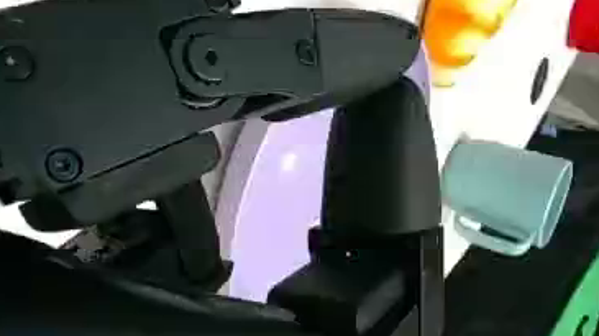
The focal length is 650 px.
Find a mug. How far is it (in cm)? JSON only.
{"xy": [502, 199], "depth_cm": 52.9}
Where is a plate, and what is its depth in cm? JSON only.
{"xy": [283, 181], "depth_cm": 33.8}
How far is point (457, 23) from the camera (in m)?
0.41
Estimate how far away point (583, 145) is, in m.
1.19
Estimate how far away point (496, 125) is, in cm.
65.9
